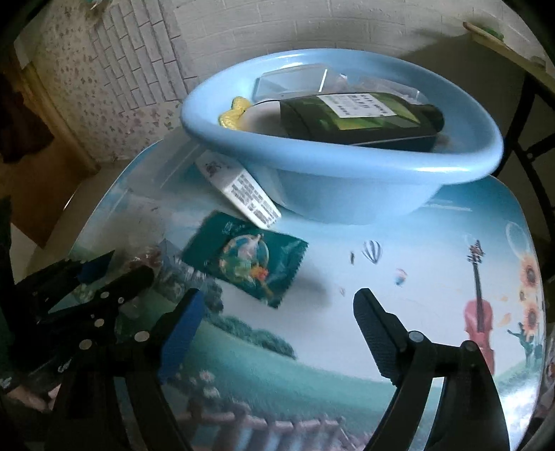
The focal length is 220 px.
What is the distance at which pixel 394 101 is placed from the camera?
11.1cm

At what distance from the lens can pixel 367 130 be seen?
0.096m

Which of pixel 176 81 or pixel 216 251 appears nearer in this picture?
pixel 216 251

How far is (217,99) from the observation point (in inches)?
6.50

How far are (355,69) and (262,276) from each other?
25.4 cm

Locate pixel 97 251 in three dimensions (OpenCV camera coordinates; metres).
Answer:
(-0.212, 0.028, 0.190)

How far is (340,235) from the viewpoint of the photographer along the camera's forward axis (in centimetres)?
15.8

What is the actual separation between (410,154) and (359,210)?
0.217ft

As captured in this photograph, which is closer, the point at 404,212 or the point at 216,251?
the point at 404,212

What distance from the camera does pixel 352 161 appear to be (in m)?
0.067

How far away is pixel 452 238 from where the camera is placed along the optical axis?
140mm

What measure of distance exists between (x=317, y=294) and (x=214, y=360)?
81 millimetres

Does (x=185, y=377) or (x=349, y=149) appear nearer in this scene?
(x=349, y=149)

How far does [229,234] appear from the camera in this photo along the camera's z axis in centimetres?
16.6

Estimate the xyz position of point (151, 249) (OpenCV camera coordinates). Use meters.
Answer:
(-0.117, 0.021, 0.177)

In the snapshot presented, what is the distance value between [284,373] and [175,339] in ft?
0.232

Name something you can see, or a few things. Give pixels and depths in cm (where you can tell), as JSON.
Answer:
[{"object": "dark bottle", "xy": [360, 116], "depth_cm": 10.2}, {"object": "basin", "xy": [346, 179]}]

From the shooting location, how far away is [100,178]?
134.4 centimetres
